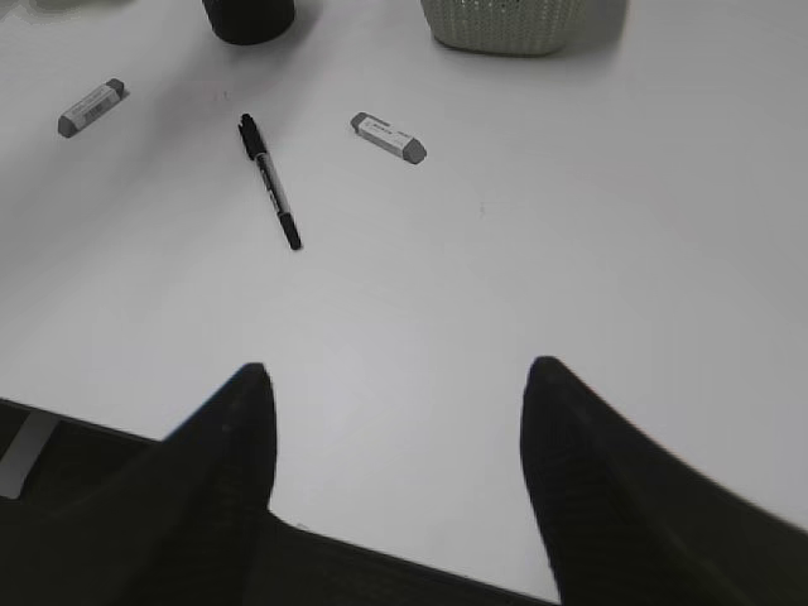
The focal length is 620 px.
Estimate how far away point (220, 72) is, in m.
0.537
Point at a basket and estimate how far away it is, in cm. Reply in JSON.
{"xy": [534, 28], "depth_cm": 48.6}
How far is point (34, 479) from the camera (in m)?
1.038
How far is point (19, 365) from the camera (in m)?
0.396
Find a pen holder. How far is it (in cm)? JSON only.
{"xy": [243, 22], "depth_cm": 53.6}
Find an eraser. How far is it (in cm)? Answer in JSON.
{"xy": [369, 126], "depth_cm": 47.5}
